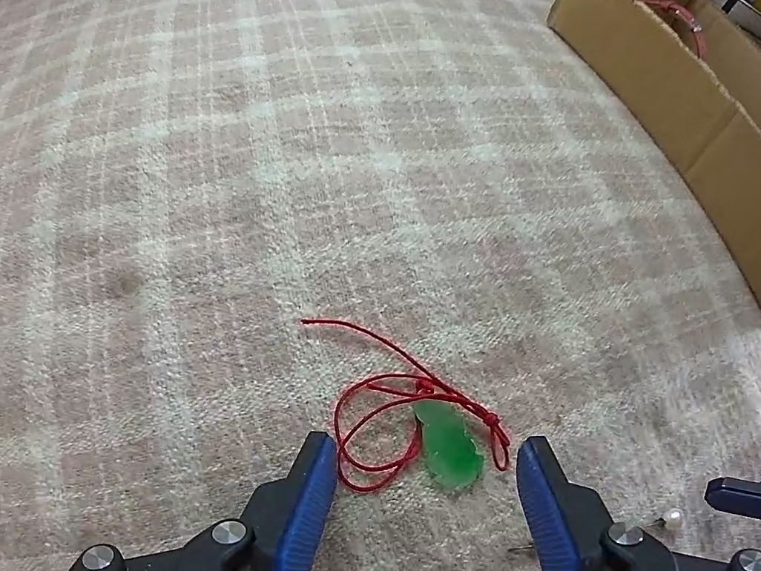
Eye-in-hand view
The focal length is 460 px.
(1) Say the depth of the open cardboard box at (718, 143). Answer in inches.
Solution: 7.5 inches
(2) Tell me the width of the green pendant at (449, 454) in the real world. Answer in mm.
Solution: 15 millimetres
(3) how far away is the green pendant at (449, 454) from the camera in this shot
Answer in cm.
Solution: 13.5 centimetres
